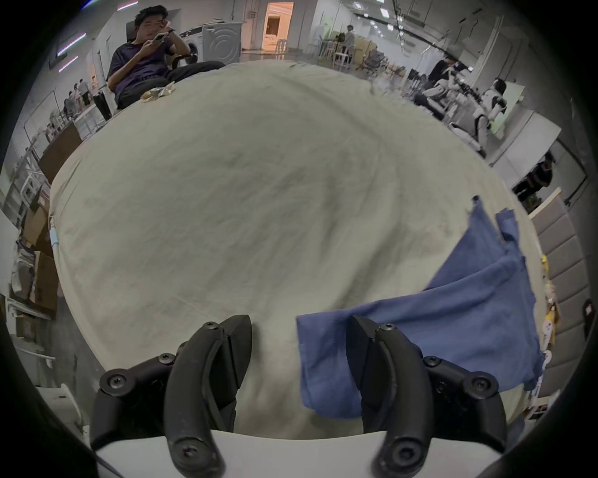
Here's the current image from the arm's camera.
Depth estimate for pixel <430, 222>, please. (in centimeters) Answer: In this image, the depth of pixel <430, 222> is roughly 16.5 centimeters.
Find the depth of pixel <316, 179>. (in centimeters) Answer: Relative to the camera, pixel <316, 179> sits at a depth of 16.5 centimeters.
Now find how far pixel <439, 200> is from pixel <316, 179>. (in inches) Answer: The segment joining pixel <316, 179> and pixel <439, 200> has a length of 6.8 inches.
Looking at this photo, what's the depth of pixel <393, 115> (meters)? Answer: From where the picture was taken, pixel <393, 115> is about 0.315 meters away.
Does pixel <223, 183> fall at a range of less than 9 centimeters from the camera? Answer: nope
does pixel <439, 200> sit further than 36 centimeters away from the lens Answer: nope
